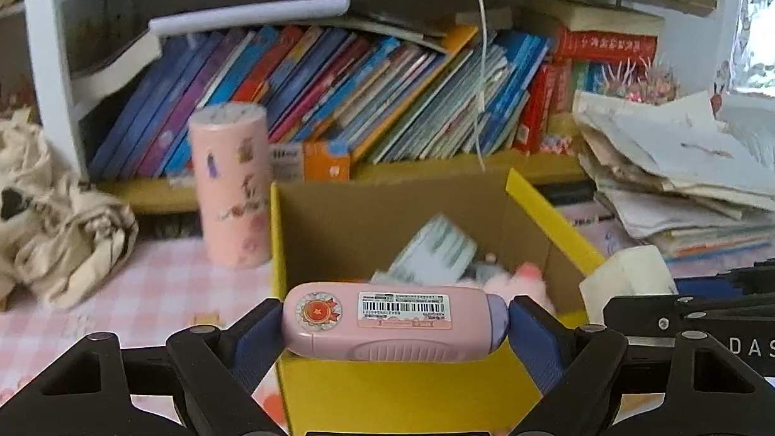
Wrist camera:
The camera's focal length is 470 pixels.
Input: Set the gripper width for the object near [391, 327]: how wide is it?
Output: Around 2.4 cm, I'd say.
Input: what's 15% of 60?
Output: 9
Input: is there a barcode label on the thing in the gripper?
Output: Yes, there's a white barcode sticker on it.
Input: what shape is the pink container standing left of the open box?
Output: It's an upright cylinder.
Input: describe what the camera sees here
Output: A black gripper holds a pink object with a barcode sticker in front of an open yellow box on a pink checkered cloth, with a shelf of books behind it.
